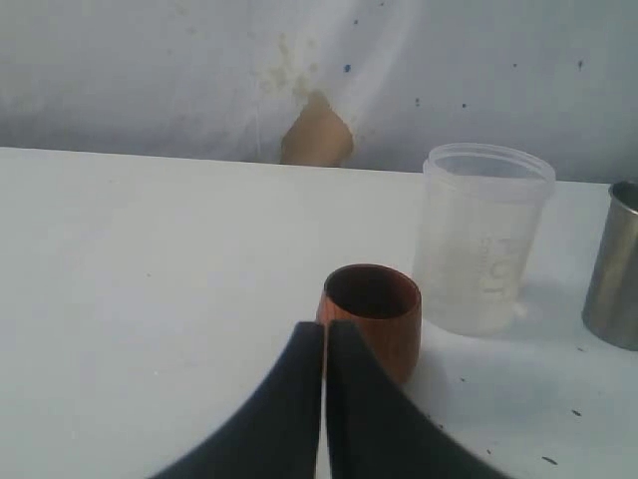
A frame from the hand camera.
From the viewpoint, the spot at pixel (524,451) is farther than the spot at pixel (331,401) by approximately two hundred twenty-seven millimetres.
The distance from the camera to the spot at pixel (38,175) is six hundred eighty-five millimetres.
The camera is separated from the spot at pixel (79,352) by three hundred eighty-eight millimetres.
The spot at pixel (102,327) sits four hundred fourteen millimetres from the camera.
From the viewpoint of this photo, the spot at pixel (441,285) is four hundred fifteen millimetres away.
